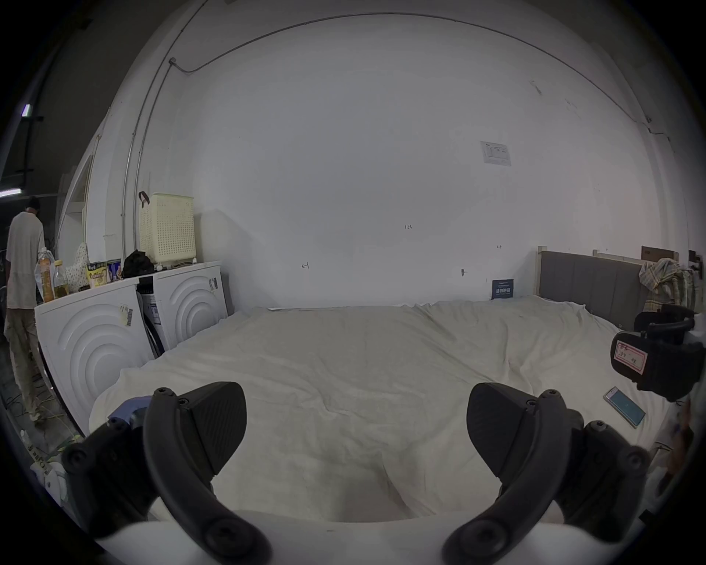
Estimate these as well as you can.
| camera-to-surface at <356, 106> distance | 106.6 cm |
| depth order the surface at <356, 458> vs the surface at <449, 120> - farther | the surface at <449, 120> |
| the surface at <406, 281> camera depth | 123.5 cm |
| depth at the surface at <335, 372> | 57.0 cm |
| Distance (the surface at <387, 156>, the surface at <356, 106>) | 43.9 cm |
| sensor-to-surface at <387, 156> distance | 111.5 cm |
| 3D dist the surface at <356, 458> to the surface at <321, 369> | 31.6 cm |
